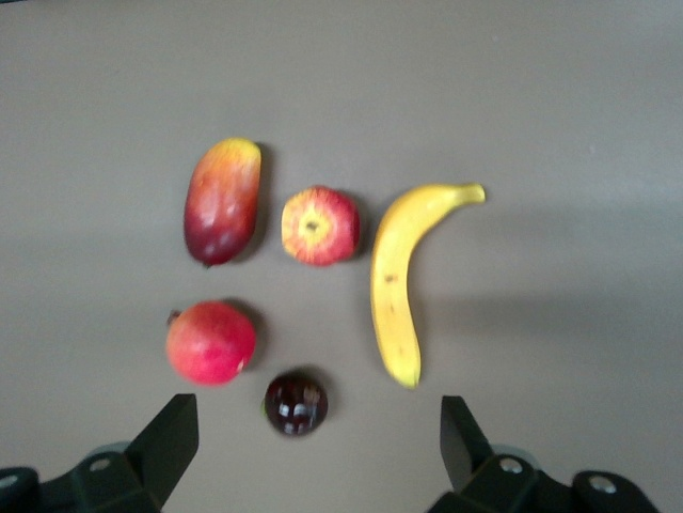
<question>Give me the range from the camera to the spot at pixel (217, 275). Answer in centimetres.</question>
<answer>42.8</answer>
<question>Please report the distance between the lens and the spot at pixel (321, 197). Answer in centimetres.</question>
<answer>34.1</answer>
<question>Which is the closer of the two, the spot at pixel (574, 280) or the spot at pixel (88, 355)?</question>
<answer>spot at pixel (574, 280)</answer>
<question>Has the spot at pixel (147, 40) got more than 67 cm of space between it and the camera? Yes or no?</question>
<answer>No.</answer>
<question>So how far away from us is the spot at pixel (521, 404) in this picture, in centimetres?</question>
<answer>38.8</answer>
